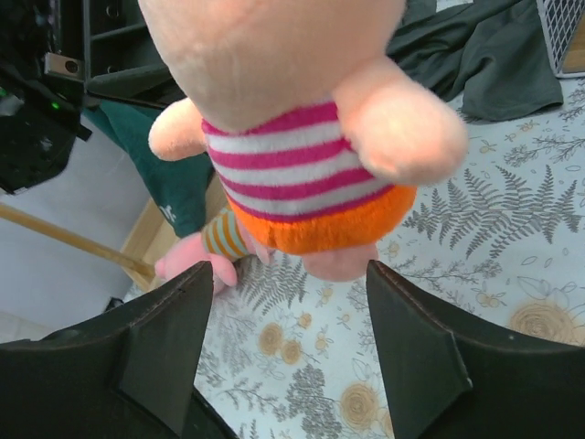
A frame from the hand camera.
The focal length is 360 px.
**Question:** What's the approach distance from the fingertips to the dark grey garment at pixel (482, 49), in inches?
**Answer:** 12.6 in

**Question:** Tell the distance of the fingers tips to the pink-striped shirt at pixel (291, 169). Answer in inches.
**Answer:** 2.0 in

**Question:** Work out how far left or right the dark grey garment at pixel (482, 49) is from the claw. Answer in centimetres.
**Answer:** right 21.0 cm

